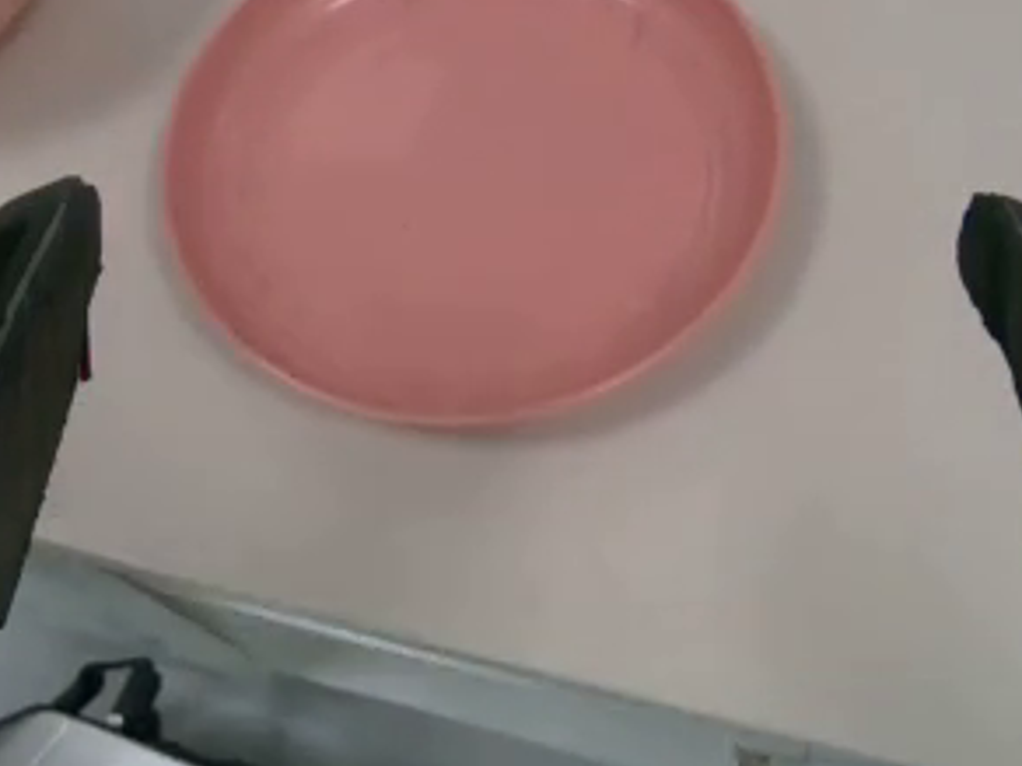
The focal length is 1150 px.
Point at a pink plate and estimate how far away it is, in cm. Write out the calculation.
Pixel: (477, 145)
Opposite edges: (166, 164), (782, 164)
Apparent size = 782 − 166 = 616 px
True size ≈ 18.2 cm
Depth = focal length × true size ÷ apparent size = 1150 × 18.2 ÷ 616 = 34.0 cm
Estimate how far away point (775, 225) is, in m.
0.35
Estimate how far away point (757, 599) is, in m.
0.29
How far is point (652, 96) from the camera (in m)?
0.36
